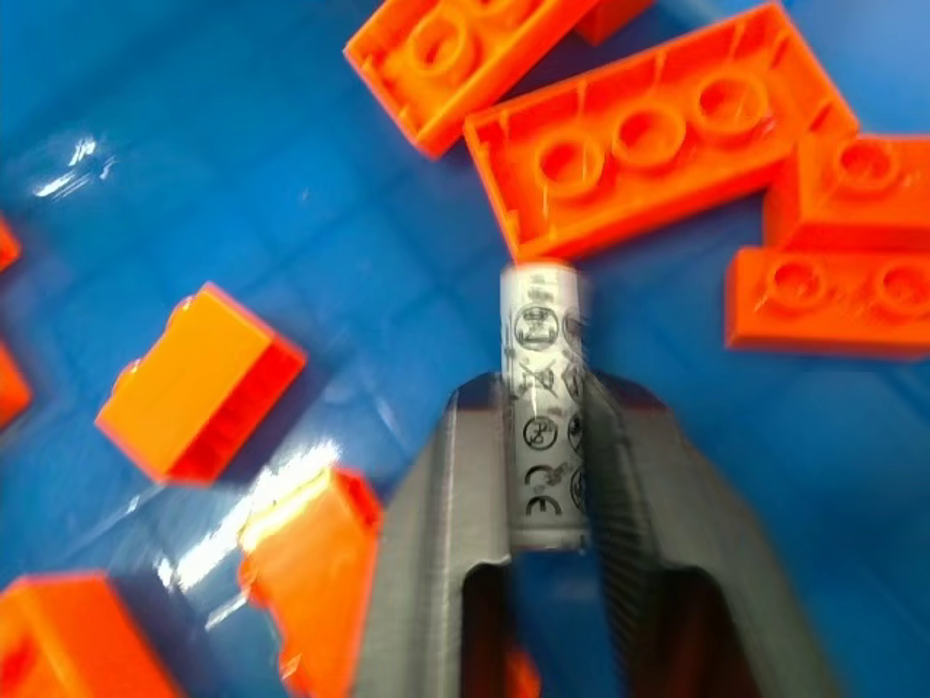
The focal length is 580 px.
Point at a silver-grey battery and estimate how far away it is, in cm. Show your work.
Pixel: (541, 394)
Edge pixels: (541, 263), (548, 548)
Size in pixels = sqrt((548 - 541)**2 + (548 - 263)**2) = 285 px
Actual size ~ 4.8 cm
Distance = focal length * actual size / size in pixels = 580 * 4.8 / 285 = 9.8 cm
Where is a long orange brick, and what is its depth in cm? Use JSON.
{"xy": [661, 138], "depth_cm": 10.5}
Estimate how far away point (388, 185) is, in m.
0.126
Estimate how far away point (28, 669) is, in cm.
8.6
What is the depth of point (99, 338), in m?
0.128
